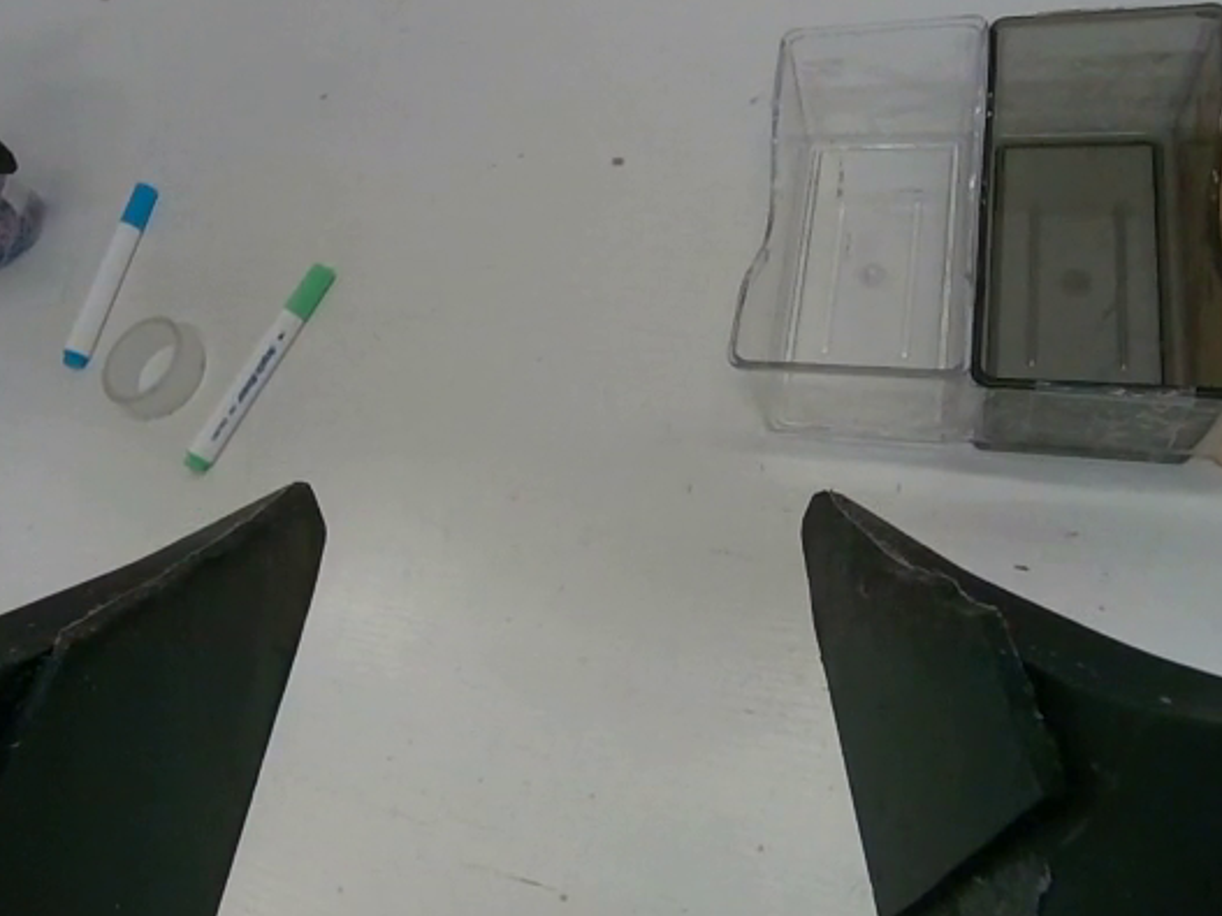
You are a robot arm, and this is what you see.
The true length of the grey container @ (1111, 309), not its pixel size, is 7 in.
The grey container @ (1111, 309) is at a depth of 14 in.
